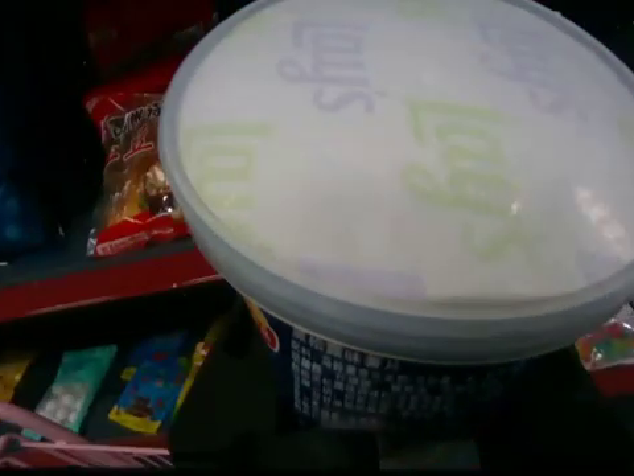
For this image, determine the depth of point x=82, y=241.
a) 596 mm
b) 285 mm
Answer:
a
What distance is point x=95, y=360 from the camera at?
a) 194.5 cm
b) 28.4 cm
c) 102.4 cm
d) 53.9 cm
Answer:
c
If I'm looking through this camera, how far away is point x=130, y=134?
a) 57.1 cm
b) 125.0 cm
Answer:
a
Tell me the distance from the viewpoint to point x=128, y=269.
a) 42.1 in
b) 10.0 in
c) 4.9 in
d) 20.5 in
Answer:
d
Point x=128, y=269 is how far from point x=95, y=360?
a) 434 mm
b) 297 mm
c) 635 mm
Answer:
c
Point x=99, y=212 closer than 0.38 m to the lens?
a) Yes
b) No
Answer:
b
